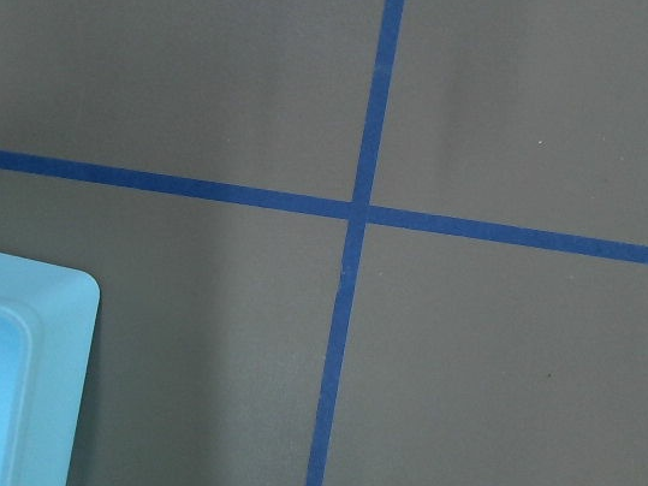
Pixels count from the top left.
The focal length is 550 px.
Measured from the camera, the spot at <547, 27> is 30.2cm away.
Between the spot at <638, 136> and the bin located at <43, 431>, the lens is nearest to the bin located at <43, 431>.
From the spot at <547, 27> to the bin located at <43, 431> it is 32.7cm.
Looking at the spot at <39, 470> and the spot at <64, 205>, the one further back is the spot at <64, 205>.
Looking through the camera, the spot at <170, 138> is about 30.3cm away.
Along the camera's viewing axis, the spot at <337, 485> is 33.8cm out.
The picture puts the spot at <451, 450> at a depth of 33.7cm.
